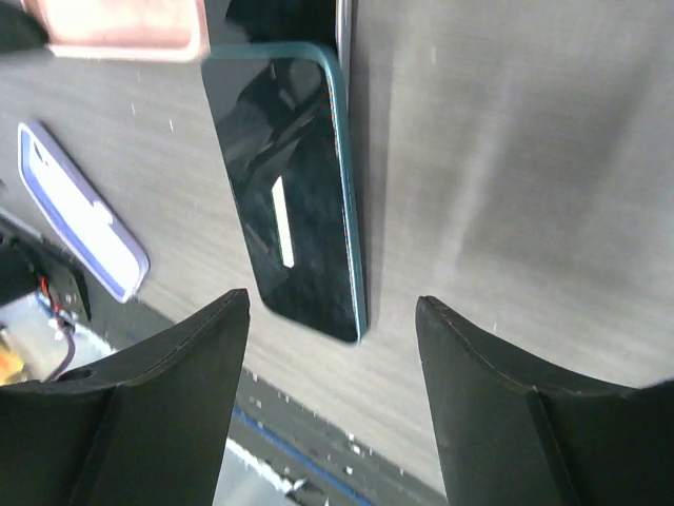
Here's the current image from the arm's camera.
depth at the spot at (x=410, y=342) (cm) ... 20.8
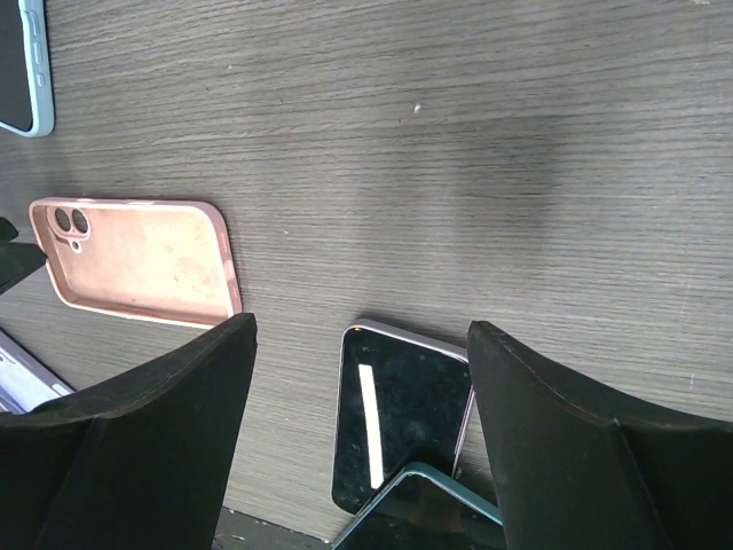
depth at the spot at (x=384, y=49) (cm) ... 18.0
